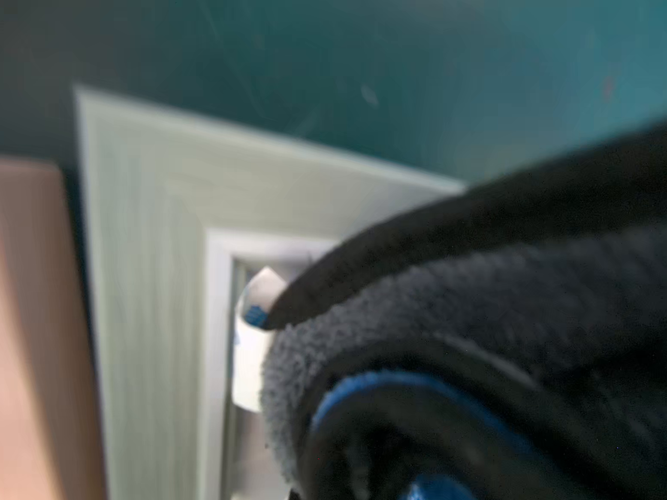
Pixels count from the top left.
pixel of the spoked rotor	Not visible.
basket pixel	Not visible.
the teal tabletop at column 393, row 61 depth from viewpoint (inches)	2.9
